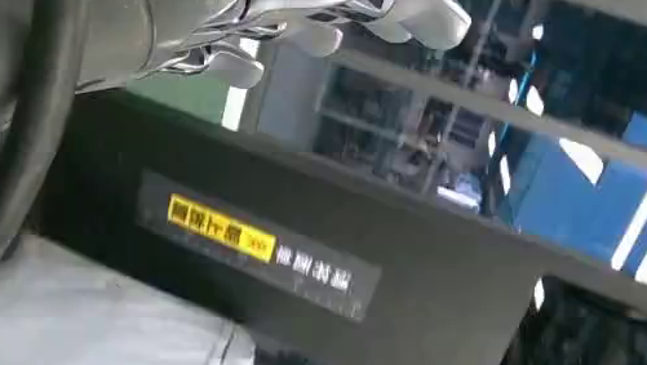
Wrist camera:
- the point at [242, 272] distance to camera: 458 mm
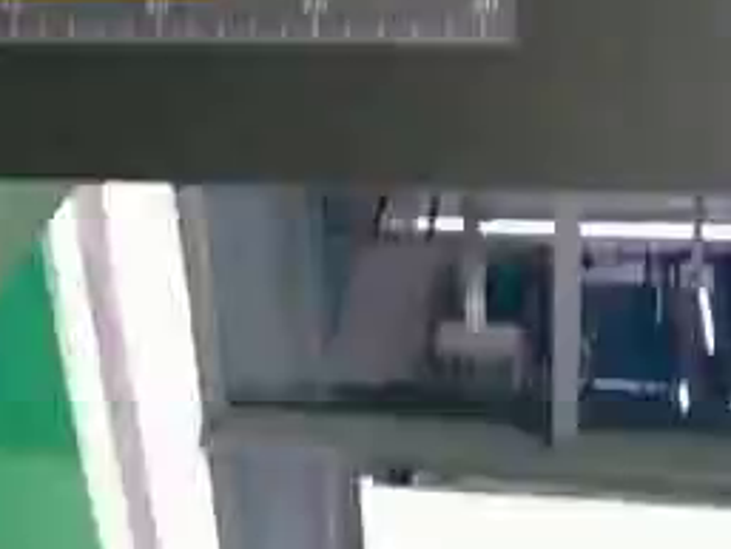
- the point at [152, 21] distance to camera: 375 mm
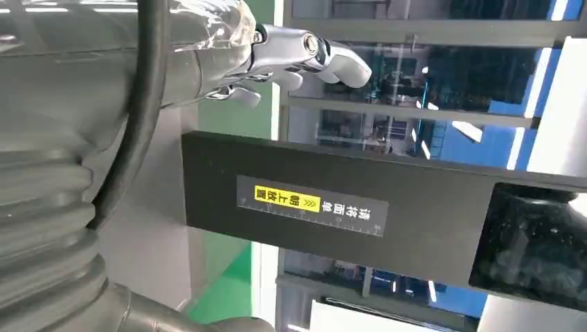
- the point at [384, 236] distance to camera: 381 mm
